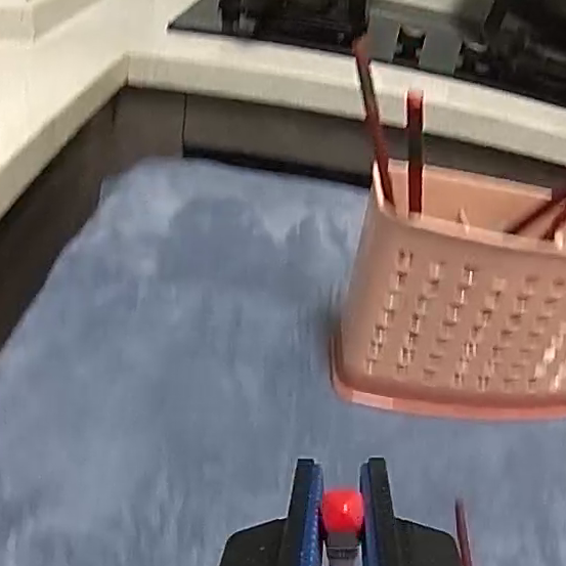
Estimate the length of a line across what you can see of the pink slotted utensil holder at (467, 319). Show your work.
Physical size ≈ 16.1 cm
Opposite edges: (467, 418), (514, 183)
Apparent size = sqrt((514 - 467)^2 + (418 - 183)^2) = 240 px
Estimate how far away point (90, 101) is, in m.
0.613
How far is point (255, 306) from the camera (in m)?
0.470
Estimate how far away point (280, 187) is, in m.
0.604
